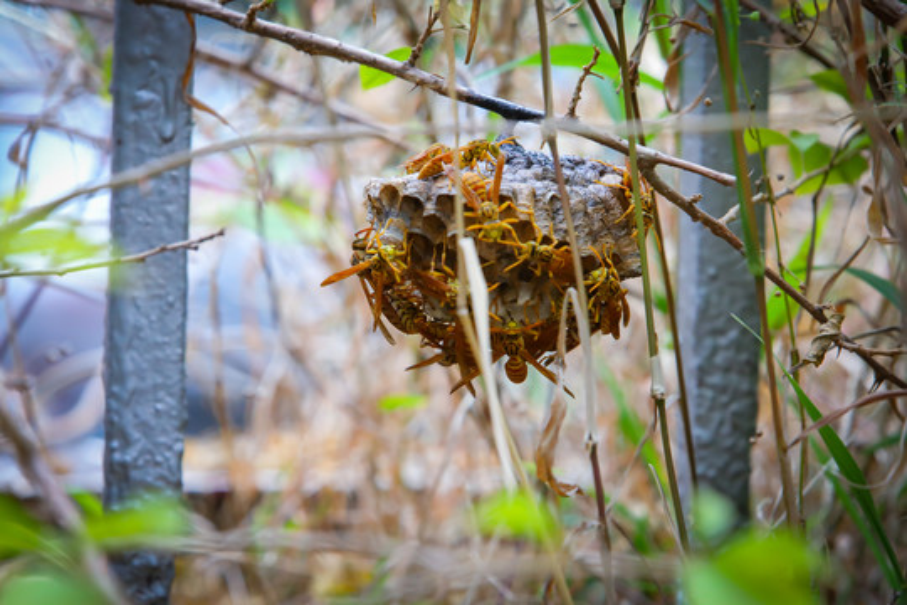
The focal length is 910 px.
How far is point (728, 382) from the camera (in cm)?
27.9
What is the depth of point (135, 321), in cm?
24.5
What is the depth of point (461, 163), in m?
0.185
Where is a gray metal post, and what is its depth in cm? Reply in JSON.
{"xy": [718, 284], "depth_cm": 27.5}
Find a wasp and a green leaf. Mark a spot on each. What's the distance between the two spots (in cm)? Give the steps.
Wasp: pixel (377, 264), depth: about 17.8 cm
Green leaf: pixel (855, 491), depth: about 21.4 cm
Offset across the image: about 12.1 cm
Depth offset = 21.4 - 17.8 = 3.6 cm
Straight-line distance = sqrt(offset across the image^2 + depth offset^2) = sqrt(12.1^2 + 3.6^2) = 12.6 cm
